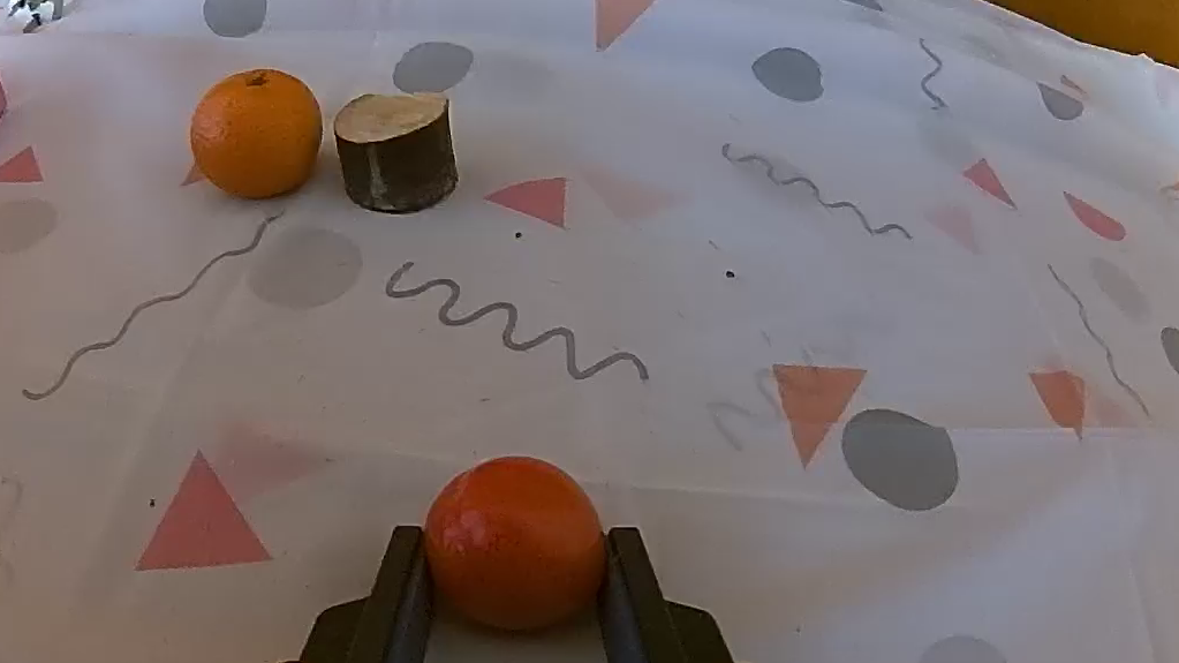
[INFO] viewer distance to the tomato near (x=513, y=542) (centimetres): 10.4
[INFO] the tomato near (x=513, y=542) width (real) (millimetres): 28
